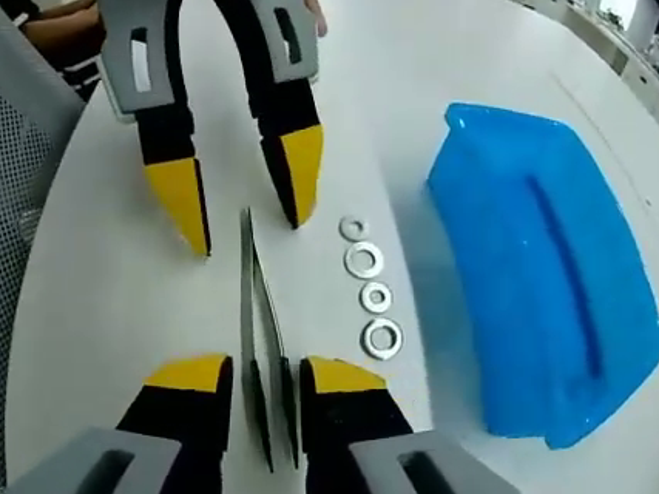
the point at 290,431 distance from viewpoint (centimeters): 11.7
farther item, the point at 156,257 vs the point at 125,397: point at 156,257
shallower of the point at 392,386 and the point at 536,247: point at 392,386
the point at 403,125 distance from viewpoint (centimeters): 22.1
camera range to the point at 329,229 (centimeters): 16.8
